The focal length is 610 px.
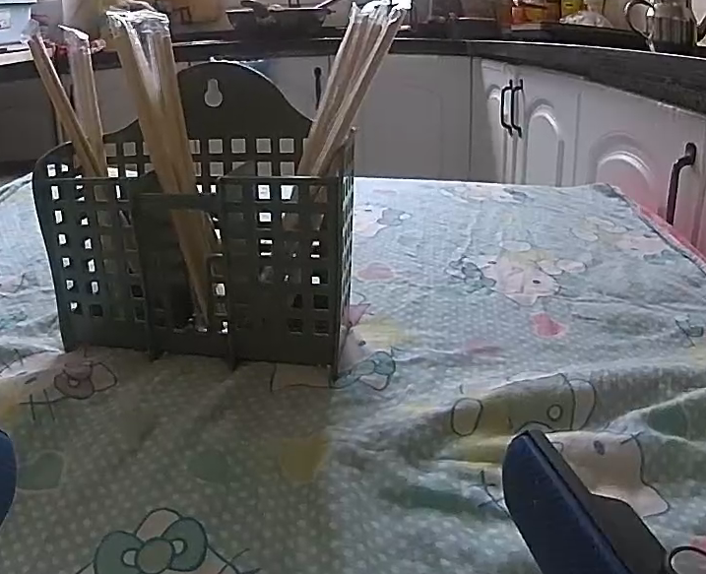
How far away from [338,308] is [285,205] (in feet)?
0.201

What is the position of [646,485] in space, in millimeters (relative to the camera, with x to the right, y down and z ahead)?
(133, 87, 237)

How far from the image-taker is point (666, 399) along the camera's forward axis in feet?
0.934

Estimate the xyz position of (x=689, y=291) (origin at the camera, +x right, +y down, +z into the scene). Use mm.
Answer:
(265, 6, 421)

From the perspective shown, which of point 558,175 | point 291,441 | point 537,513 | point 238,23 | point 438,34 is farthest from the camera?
point 438,34

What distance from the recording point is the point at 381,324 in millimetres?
380

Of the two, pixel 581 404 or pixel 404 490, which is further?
pixel 581 404

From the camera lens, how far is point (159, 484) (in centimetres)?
23.5

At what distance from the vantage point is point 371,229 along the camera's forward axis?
1.803 feet

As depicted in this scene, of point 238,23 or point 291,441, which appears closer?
point 291,441

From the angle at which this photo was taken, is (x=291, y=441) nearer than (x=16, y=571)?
No

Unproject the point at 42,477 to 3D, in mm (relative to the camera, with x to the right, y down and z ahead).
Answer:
(-133, 85, 231)

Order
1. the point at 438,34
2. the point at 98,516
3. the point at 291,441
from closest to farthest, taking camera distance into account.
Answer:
the point at 98,516 → the point at 291,441 → the point at 438,34

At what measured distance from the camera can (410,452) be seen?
0.260 m

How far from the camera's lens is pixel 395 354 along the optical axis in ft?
1.122

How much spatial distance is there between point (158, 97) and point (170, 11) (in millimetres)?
2005

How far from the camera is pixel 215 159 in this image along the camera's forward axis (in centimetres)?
36.3

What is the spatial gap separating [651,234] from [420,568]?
0.470 m

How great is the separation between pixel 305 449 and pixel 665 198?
0.576 metres

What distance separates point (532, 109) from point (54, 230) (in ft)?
3.485

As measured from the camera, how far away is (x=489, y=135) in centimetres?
152.1

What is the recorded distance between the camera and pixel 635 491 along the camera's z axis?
235 mm

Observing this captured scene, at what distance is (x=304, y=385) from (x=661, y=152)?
56.3 centimetres
